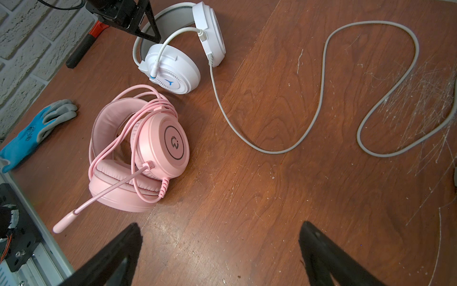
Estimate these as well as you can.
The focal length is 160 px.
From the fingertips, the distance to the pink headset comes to 15 cm.
